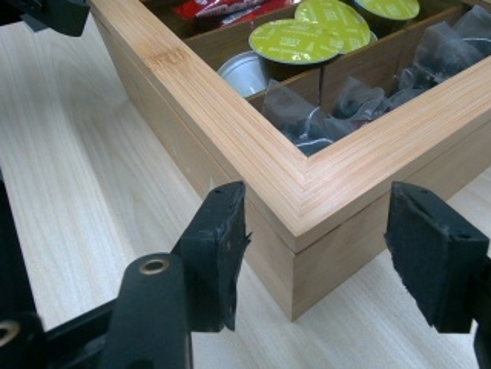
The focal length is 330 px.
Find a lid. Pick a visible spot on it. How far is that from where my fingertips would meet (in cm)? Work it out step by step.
Where the fingertips would meet: at (314, 203), depth: about 11.2 cm
Lid: at (292, 42), depth: about 18.3 cm
Ahead = object depth - fingertip depth = 18.3 - 11.2 = 7.1 cm
Right of the fingertips: about -0.6 cm
Down from the fingertips: about -8.5 cm
Total distance = sqrt(ahead^2 + right^2 + down^2) = sqrt(7.1^2 + (-0.6)^2 + (-8.5)^2) = 11.1 cm
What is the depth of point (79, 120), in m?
0.265
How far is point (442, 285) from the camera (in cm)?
7.3
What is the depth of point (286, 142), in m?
0.126
